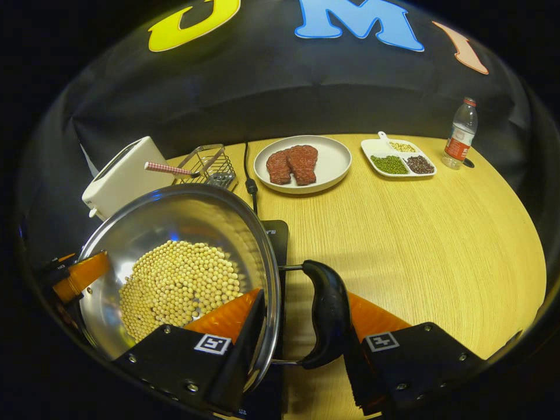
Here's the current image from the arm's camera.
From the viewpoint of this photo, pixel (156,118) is 41.3 centimeters away.
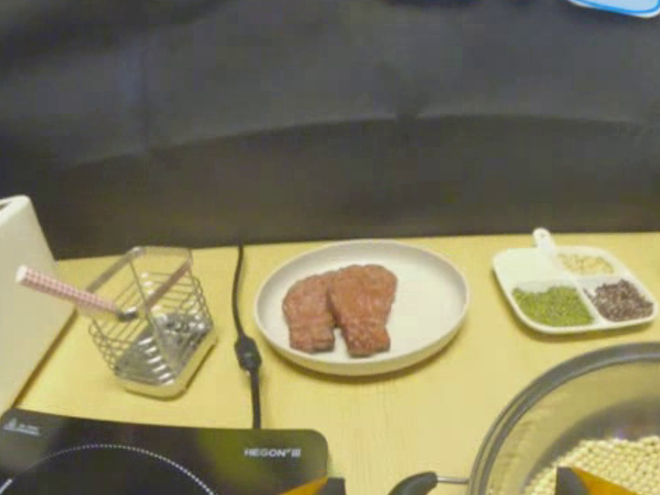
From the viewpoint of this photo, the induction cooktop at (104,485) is 22.6 centimeters away.
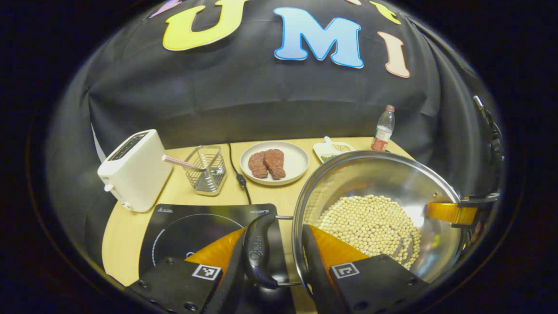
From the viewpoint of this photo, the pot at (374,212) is 18.8 centimeters away.
